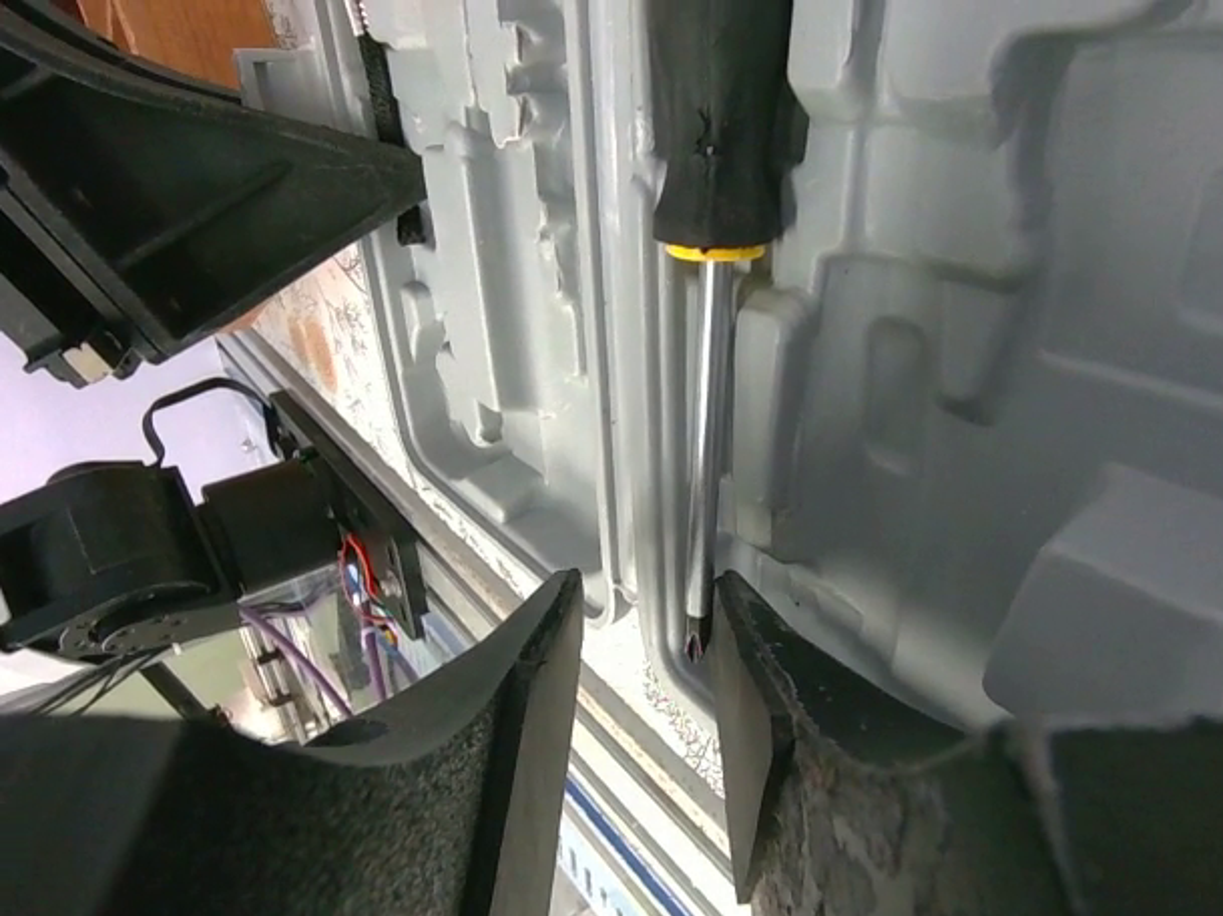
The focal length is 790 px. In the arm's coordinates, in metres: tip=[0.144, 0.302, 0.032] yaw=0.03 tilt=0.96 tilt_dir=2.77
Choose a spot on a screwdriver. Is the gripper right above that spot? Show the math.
Screwdriver: at (719, 91)
Where the gripper would land: (662, 581)
Offset right in the picture ≈ 0.012 m
Offset up in the picture ≈ 0.086 m
Picture right, in the arm's axes = (cos(yaw), sin(yaw)) = (cos(0.03), sin(0.03)) = (1.000, 0.030)
Picture up, in the arm's axes = (-sin(yaw), cos(yaw)) = (-0.030, 1.000)
Move = offset right × picture right + offset up × picture up = 0.012 × (1.000, 0.030) + 0.086 × (-0.030, 1.000) = (0.009, 0.086) m
Goal = tip + move = (0.144, 0.302) + (0.009, 0.086) = (0.153, 0.388) m
Distance to move = √(0.009² + 0.086²) = 0.086 m
Lined up (within 0.02 m)? 0.086 ≥ 0.02, so no
